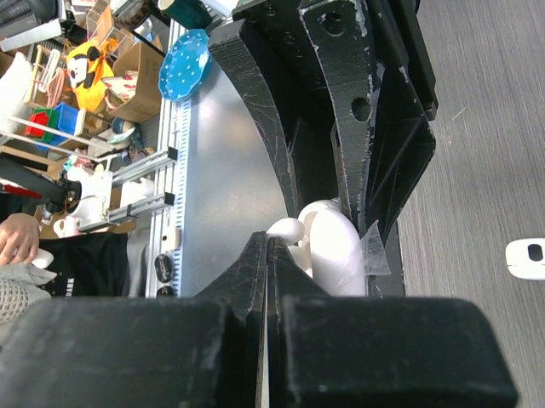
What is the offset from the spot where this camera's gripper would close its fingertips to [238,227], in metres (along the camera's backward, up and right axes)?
(-0.501, -0.028, -0.067)

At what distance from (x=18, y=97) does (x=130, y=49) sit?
40.93 inches

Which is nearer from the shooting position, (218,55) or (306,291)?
(306,291)

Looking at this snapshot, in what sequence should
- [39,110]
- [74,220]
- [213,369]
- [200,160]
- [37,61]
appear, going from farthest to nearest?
1. [37,61]
2. [39,110]
3. [74,220]
4. [200,160]
5. [213,369]

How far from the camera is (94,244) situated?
3.315ft

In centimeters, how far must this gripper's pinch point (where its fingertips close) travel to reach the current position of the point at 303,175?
3.9

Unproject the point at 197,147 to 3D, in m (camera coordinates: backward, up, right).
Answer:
(-0.778, 0.131, -0.177)

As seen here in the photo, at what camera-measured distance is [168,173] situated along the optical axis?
0.827 meters

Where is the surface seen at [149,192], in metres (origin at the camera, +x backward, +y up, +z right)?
(-0.844, 0.028, -0.315)

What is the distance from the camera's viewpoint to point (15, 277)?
0.813 metres

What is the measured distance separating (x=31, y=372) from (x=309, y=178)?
0.147 m

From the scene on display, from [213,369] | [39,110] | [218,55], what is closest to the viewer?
[213,369]

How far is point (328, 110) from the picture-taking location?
175 millimetres

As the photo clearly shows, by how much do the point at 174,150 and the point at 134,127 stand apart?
6.535ft

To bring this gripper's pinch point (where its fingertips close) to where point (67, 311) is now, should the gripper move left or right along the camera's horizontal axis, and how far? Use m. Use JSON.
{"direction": "left", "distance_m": 0.018}

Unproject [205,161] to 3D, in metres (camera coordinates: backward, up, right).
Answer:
(-0.750, 0.094, -0.153)

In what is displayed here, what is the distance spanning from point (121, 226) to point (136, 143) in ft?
5.423

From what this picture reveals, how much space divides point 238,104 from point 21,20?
0.415 m

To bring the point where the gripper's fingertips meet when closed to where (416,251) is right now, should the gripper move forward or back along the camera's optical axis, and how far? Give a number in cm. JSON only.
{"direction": "forward", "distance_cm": 29.8}

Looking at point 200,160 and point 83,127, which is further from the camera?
point 83,127

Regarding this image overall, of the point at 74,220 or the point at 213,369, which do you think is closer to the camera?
the point at 213,369

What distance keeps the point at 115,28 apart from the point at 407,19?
2.929 metres

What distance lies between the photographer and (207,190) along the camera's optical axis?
72.7cm

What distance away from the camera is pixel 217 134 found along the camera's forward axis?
74.5 centimetres

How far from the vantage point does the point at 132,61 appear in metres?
2.508

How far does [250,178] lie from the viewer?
0.656 m

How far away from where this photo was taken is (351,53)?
115 millimetres
